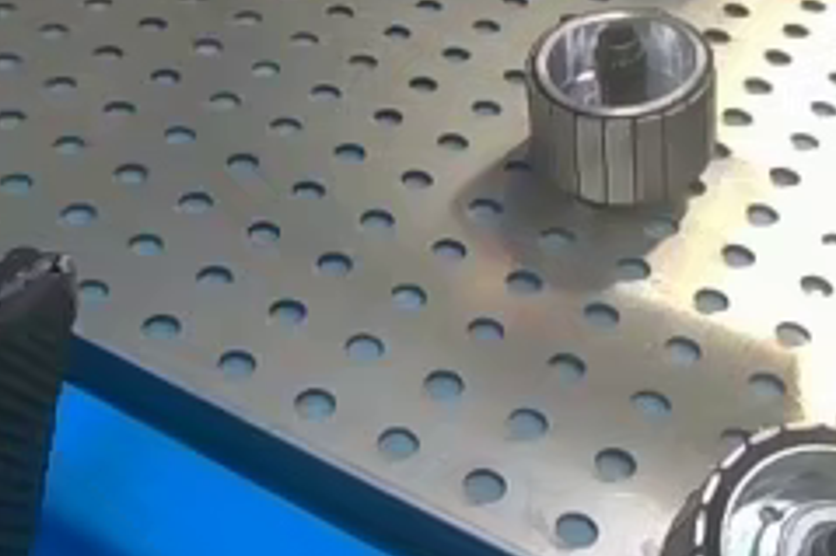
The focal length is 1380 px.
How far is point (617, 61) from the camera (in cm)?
26.2
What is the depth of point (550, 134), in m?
0.259
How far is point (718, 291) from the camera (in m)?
0.245
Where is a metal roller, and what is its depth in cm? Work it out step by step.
Pixel: (620, 82)
Endpoints: (620, 12), (620, 204)
Apparent size = 204 − 12 = 192 px
Actual size ≈ 3.8 cm
Distance = focal length × actual size / apparent size = 1380 × 3.8 / 192 = 27.3 cm
